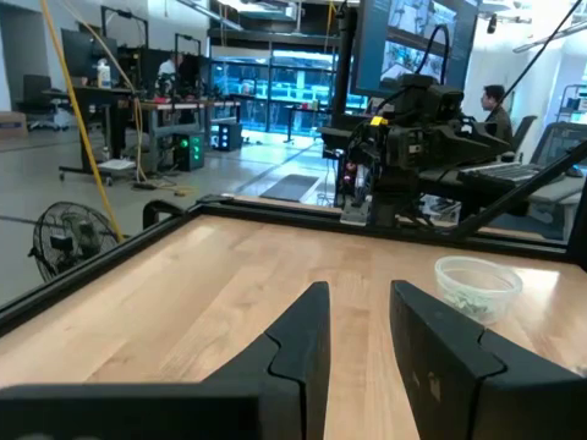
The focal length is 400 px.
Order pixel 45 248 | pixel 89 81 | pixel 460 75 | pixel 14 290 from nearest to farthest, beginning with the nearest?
pixel 460 75, pixel 45 248, pixel 14 290, pixel 89 81

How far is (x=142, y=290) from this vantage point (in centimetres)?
49.7

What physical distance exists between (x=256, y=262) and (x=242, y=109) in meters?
5.24

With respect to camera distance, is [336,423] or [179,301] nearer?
[336,423]

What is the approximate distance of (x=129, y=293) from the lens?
485 mm

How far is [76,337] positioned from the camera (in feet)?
1.30

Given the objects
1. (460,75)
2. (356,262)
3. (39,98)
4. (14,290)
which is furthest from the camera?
(39,98)

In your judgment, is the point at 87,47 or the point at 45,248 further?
the point at 87,47

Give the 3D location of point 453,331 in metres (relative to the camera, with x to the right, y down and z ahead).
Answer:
(0.030, 0.021, 0.072)

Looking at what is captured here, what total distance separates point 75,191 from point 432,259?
412.5 centimetres

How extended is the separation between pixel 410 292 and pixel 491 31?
5.72m

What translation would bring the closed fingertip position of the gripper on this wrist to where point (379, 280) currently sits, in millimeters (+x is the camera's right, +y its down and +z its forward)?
(108, 68, 459)

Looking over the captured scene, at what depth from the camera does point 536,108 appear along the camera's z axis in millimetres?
4750

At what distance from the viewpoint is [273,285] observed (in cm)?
53.5

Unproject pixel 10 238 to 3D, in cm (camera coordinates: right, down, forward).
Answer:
(-194.2, 13.2, 283.3)

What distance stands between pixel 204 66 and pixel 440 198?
191.80 inches

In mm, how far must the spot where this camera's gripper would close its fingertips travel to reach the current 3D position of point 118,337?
362

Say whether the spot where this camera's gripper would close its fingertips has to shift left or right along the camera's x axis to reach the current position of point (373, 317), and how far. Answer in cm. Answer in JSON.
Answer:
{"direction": "right", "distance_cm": 7.8}

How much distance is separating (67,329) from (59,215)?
1516 millimetres

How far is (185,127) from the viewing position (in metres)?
4.97

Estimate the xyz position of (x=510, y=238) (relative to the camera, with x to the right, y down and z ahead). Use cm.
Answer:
(42.8, 3.7, 75.1)

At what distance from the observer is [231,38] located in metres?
5.46

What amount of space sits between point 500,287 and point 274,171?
4.58 meters

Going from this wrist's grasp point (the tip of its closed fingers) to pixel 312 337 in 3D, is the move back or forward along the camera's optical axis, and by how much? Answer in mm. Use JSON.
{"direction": "back", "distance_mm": 37}

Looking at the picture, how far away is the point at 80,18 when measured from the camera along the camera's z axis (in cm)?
432.8

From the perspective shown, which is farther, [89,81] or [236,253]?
[89,81]

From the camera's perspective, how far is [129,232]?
3014 millimetres
